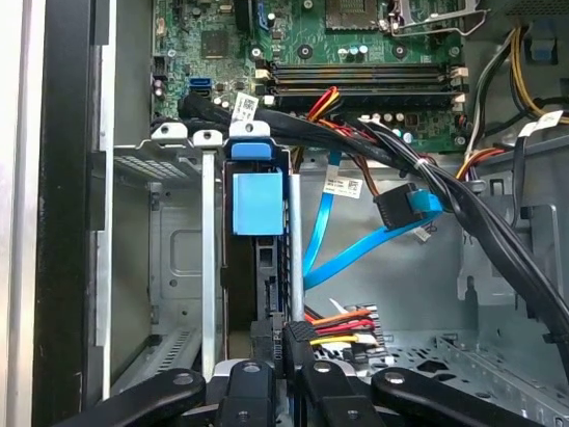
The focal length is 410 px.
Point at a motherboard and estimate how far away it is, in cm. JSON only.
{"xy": [277, 16], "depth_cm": 32.9}
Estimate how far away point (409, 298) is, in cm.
32.6
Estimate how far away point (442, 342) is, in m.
0.301
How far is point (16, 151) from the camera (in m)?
0.340
